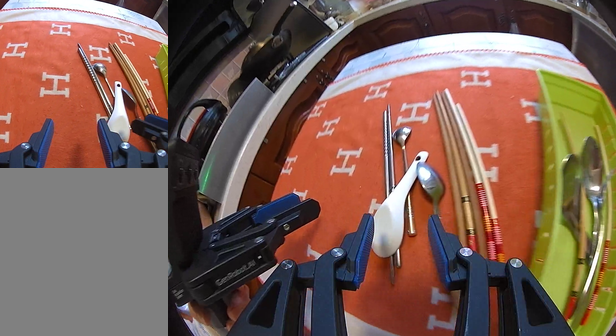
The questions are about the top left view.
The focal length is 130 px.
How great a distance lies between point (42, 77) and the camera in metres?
0.20

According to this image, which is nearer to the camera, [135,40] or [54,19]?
[54,19]

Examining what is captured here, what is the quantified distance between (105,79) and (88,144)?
0.12 meters

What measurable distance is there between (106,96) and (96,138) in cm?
7.2

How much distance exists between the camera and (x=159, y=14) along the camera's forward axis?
2.617 feet

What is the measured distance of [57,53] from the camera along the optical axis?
233mm

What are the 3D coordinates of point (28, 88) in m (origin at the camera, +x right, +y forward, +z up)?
(-0.087, 0.185, -0.007)

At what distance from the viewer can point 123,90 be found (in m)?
0.21

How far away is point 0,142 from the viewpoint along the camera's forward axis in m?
0.13

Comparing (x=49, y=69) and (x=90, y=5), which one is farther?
(x=90, y=5)

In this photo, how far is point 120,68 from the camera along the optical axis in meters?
0.25

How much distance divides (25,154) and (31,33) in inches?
10.05

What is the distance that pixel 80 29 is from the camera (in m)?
0.29

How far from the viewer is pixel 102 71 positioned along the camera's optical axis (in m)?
0.23

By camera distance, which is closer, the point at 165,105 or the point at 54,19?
the point at 165,105

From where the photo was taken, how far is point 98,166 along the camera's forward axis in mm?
151

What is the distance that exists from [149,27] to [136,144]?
45.1cm

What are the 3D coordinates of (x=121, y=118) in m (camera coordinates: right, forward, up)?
(0.057, 0.177, -0.051)

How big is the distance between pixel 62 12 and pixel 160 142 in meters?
0.37

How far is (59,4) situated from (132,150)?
0.42 m

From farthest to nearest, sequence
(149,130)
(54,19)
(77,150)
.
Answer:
(54,19)
(77,150)
(149,130)

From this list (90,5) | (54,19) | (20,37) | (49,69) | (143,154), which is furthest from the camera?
(90,5)

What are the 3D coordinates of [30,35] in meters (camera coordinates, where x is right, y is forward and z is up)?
(-0.116, 0.245, 0.109)
